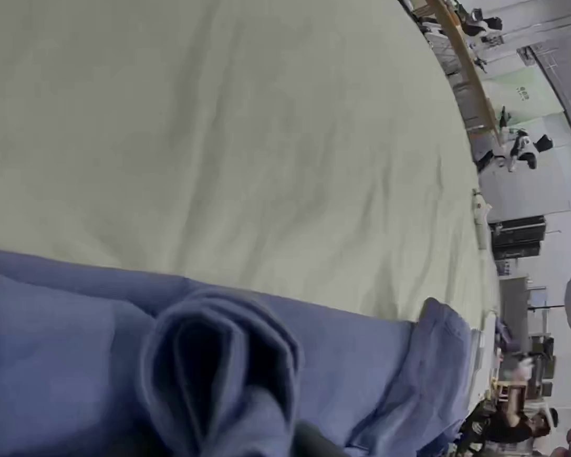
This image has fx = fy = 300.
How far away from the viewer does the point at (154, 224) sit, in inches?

3.8

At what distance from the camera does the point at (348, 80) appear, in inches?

9.3

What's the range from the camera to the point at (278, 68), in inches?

6.5

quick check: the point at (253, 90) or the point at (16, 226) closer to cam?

point at (16, 226)

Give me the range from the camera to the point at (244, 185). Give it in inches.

5.1

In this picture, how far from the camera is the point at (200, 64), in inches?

4.8

